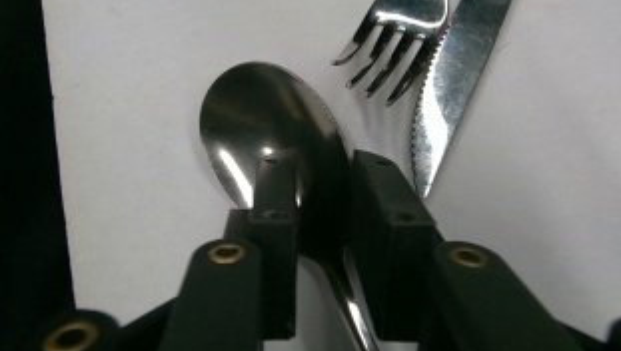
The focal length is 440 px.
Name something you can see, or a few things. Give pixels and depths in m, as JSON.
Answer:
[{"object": "wood-handled fork", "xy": [400, 24], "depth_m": 0.135}, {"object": "serrated steak knife", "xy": [466, 54], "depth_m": 0.130}]

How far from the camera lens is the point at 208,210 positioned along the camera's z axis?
0.11 meters

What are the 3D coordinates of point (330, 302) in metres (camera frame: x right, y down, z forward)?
(0.004, 0.029, 0.102)

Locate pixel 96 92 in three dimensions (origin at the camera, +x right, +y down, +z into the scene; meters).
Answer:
(-0.066, -0.025, 0.128)

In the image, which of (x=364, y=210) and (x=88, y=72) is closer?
(x=364, y=210)

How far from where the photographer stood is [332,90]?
12.9 cm

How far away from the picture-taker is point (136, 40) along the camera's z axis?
135 millimetres

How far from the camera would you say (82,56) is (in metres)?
0.13

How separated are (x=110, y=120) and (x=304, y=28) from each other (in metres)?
0.07

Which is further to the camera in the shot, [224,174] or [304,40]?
[304,40]

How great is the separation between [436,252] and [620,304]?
0.07 metres

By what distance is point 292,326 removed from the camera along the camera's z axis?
0.07 m

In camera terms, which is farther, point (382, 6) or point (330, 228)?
point (382, 6)

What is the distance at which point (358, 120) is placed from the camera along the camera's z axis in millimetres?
126

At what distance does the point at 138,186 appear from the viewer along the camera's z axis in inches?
4.62

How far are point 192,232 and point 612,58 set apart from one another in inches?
5.24

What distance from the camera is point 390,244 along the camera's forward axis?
72mm
